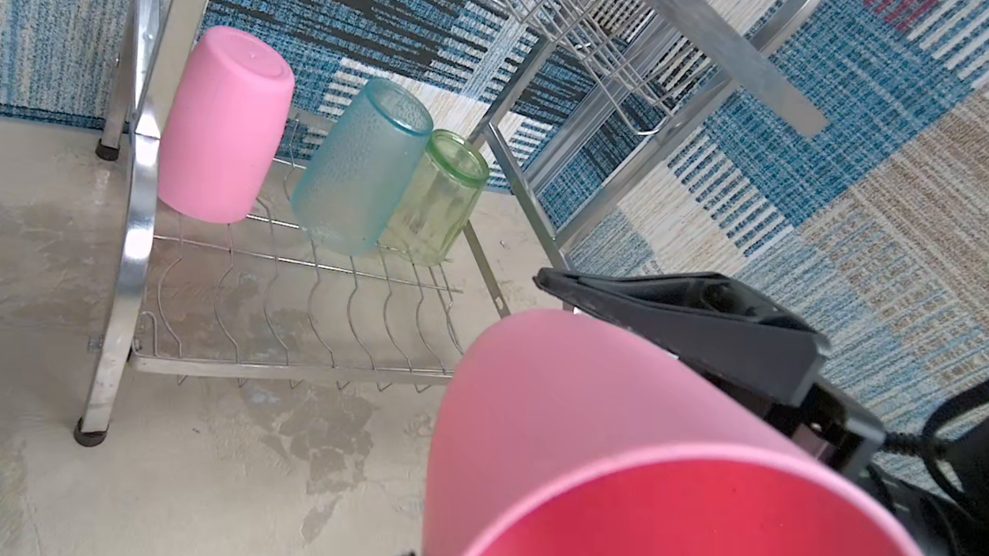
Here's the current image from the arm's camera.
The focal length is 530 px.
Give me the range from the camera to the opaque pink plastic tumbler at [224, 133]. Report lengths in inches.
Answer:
13.0 in
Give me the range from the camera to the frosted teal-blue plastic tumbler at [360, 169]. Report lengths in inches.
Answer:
15.2 in
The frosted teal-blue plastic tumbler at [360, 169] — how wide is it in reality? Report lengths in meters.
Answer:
0.070 m
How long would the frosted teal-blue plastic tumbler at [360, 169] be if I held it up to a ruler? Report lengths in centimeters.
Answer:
12.7 cm
